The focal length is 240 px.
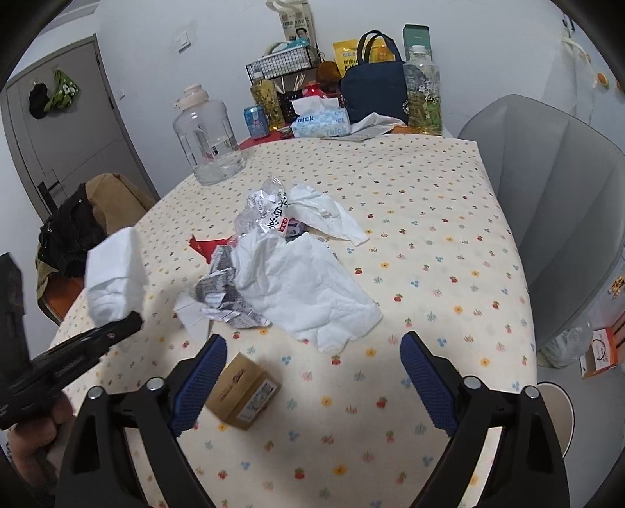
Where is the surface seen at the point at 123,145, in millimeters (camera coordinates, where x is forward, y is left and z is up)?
(1187, 1406, 905)

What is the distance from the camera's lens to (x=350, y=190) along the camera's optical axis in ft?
1.056

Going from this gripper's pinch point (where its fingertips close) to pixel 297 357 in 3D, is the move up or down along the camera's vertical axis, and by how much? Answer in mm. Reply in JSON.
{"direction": "down", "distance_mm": 32}

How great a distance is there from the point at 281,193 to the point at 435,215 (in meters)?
0.179

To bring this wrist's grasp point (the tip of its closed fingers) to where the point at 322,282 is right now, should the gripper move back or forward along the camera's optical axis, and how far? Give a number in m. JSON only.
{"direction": "forward", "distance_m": 0.048}

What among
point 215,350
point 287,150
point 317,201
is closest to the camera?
point 215,350

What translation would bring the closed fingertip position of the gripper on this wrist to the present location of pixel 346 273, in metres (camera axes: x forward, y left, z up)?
(0.048, -0.024, 0.033)

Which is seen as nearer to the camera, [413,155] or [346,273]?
[346,273]

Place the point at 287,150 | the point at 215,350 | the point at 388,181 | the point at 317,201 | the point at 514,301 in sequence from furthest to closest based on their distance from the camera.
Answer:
the point at 287,150, the point at 388,181, the point at 317,201, the point at 514,301, the point at 215,350

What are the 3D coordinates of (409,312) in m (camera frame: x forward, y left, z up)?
(0.180, -0.077, -0.036)

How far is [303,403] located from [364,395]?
0.042m

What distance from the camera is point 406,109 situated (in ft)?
1.611

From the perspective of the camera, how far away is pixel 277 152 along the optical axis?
51.5 centimetres

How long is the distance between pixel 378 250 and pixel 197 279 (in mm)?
205

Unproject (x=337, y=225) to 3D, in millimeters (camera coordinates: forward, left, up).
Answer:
(256, -27, 46)

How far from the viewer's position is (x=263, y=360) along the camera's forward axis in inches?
6.98

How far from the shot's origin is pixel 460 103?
0.637 metres

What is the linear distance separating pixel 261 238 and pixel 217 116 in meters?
0.392

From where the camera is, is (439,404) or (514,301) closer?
(439,404)

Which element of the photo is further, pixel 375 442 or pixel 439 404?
pixel 375 442

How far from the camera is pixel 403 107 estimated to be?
1.605 feet

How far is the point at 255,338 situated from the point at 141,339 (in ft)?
0.485

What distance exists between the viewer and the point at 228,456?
4.89 inches

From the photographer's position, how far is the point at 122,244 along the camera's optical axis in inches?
5.89

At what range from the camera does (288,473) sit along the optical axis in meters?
0.113

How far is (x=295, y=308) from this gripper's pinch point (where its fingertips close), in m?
0.052

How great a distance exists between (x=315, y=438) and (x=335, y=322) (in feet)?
0.285
